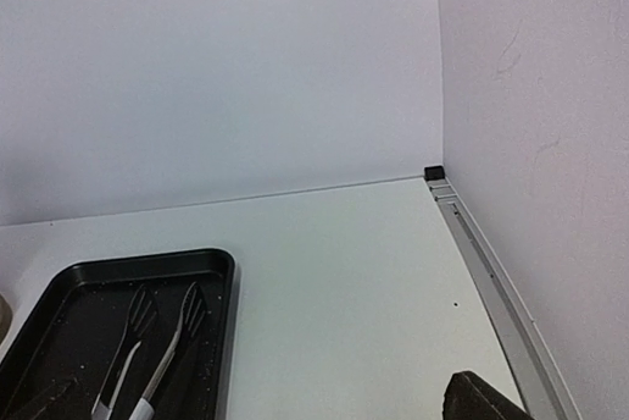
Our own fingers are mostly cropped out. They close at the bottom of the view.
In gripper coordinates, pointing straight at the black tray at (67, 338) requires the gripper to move down.
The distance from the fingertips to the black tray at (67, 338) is 15.9 inches.
